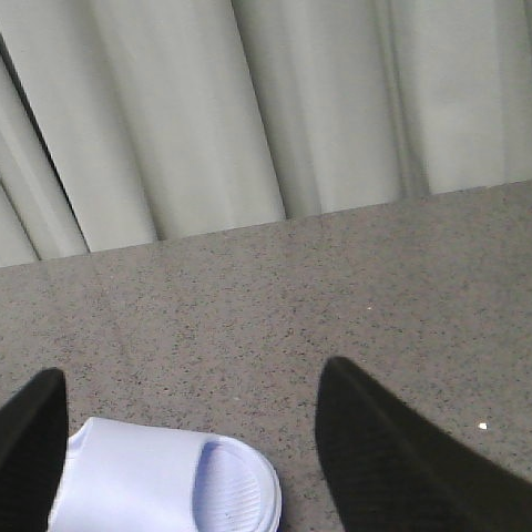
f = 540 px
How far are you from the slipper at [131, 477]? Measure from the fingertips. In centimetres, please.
23.1 centimetres.
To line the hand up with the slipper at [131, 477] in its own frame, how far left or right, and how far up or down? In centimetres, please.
3.5 centimetres to the left, then 16.5 centimetres down.
